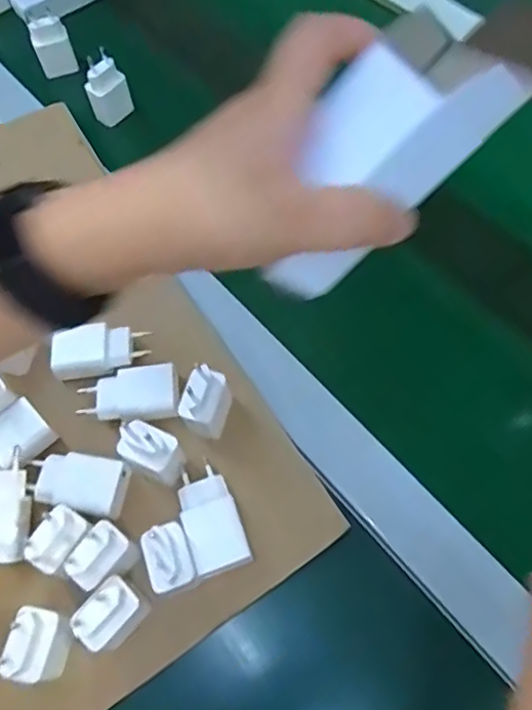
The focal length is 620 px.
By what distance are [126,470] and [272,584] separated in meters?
0.133

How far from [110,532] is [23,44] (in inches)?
26.89

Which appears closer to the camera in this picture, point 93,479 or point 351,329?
point 93,479

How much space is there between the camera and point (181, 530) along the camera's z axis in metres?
0.430

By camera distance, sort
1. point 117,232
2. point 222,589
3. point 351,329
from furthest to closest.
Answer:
point 351,329 → point 222,589 → point 117,232

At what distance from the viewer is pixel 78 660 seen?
1.441ft

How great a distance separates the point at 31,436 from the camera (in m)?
0.476

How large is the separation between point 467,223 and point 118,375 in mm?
338

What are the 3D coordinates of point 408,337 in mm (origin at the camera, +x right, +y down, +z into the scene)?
(139, -18, 605)

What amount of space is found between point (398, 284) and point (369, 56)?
373 millimetres

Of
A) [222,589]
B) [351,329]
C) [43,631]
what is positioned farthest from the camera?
[351,329]

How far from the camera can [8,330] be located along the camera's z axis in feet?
0.810

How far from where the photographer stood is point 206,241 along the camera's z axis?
21.8 cm

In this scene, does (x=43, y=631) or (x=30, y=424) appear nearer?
(x=43, y=631)

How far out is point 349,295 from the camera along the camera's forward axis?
0.586 metres

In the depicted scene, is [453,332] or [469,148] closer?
[469,148]

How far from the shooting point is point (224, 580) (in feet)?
1.505

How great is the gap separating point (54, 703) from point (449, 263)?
464 mm

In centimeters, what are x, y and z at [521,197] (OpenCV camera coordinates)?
(32.1, -19.9, 76.8)

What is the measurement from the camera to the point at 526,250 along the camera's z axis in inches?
22.45

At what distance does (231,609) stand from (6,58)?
29.77 inches

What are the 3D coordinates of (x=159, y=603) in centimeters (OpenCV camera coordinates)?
(-7.5, 17.3, 45.2)

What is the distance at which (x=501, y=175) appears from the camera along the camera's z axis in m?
0.754
